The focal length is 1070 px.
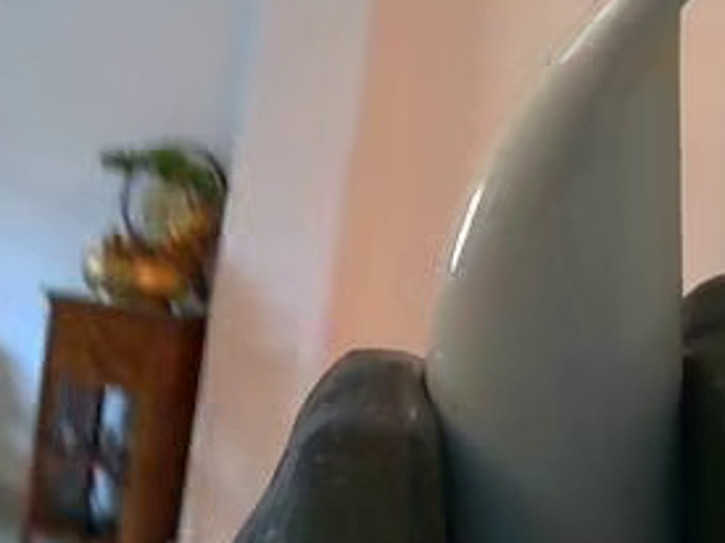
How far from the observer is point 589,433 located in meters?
0.08

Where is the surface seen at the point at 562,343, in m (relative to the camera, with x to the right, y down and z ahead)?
(0.015, 0.005, 0.077)

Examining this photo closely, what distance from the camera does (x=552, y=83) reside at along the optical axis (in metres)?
0.08

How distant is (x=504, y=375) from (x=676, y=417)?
0.01 meters

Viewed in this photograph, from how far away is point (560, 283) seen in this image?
77 mm

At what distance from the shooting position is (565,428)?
78mm

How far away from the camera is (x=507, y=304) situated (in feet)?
0.26

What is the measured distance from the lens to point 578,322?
77mm

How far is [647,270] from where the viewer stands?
3.06 inches

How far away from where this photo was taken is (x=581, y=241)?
0.08 metres

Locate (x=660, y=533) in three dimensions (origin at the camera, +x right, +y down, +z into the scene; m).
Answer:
(0.023, 0.020, 0.081)

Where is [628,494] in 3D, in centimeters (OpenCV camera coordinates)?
(2.0, 1.7, 8.0)

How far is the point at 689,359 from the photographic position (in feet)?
0.27
